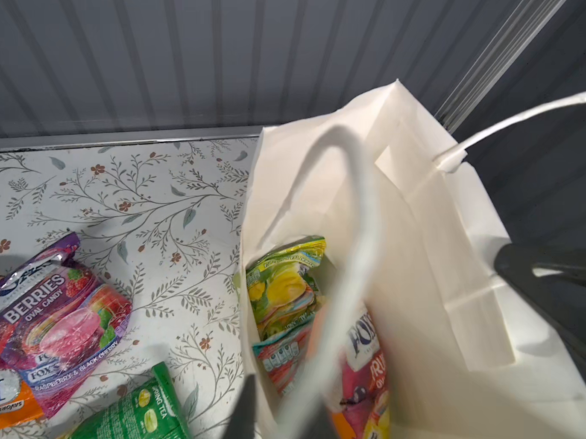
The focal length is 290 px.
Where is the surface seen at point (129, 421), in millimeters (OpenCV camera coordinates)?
(-159, 184, 266)

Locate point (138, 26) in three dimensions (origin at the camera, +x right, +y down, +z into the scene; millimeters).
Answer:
(-199, -230, 361)

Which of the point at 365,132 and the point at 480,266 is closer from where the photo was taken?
the point at 480,266

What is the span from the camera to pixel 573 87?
44.5cm

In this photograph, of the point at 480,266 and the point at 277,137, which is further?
the point at 277,137

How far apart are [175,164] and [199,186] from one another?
0.175 ft

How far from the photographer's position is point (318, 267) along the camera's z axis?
0.365 metres

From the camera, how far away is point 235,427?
68 mm

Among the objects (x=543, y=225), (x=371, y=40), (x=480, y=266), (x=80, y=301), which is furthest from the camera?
(x=543, y=225)

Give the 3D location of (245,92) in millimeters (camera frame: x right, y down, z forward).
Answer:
(-81, -199, 482)

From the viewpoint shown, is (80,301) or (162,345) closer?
(80,301)

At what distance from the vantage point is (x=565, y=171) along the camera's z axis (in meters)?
0.464

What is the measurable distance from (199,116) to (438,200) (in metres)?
0.435

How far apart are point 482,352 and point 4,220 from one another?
527 millimetres

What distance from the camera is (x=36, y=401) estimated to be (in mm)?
279

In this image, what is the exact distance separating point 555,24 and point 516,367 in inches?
21.58

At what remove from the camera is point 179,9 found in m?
0.356

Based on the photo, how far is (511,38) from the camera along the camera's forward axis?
0.504m

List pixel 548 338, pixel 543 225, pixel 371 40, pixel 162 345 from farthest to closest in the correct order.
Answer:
pixel 543 225 > pixel 371 40 > pixel 162 345 > pixel 548 338

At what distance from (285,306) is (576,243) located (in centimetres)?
46.4

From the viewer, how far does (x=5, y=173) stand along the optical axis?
1.269 ft

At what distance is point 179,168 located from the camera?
447 mm

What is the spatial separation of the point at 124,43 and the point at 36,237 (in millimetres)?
265
